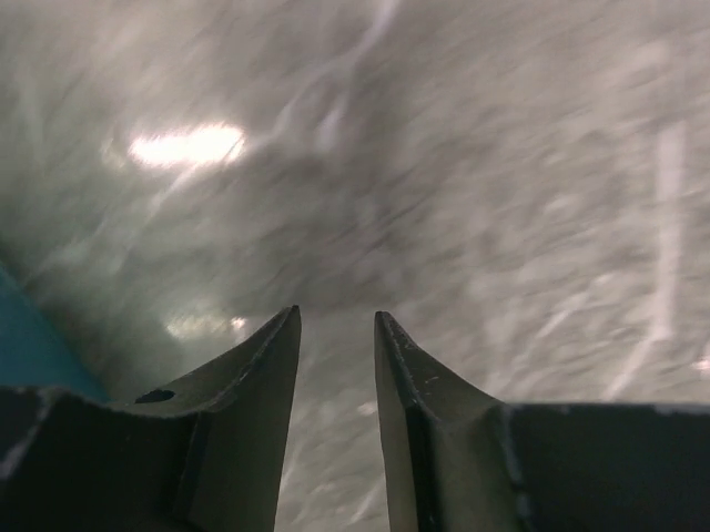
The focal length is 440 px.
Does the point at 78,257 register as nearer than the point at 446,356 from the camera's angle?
Yes

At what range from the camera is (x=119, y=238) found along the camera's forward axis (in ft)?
0.487

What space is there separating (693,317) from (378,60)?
0.610 ft

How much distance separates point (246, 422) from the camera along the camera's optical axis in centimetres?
8.2

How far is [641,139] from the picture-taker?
0.547ft

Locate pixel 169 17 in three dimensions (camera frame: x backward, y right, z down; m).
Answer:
(-0.129, -0.056, -0.076)

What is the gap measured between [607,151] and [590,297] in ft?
0.204

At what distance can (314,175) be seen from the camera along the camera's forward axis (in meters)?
0.152

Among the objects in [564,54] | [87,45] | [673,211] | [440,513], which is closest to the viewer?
[440,513]

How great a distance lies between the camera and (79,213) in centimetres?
14.4

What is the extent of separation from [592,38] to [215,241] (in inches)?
5.96

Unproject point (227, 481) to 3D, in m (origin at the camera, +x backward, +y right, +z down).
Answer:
(-0.072, -0.021, 0.035)

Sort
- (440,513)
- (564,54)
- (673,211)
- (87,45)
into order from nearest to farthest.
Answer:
1. (440,513)
2. (87,45)
3. (564,54)
4. (673,211)

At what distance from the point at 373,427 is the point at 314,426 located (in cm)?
2.6

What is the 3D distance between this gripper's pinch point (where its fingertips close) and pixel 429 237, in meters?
0.049

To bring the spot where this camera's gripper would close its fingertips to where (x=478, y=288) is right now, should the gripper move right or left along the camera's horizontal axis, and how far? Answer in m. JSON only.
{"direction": "right", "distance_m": 0.057}

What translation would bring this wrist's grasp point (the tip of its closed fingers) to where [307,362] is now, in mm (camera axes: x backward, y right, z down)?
(-27, -13, 21)

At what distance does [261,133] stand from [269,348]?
76 mm

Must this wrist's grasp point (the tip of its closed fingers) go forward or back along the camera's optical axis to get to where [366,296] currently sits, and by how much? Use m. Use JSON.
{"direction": "forward", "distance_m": 0.021}

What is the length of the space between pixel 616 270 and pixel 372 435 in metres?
0.128

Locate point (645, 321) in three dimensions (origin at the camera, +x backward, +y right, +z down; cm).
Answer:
(-19.7, 13.4, 2.4)

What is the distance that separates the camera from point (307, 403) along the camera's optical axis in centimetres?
18.3

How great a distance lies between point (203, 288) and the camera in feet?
0.522

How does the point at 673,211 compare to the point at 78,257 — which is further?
the point at 673,211

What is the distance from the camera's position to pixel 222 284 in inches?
6.28

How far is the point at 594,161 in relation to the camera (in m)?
0.167

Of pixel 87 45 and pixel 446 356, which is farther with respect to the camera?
pixel 446 356
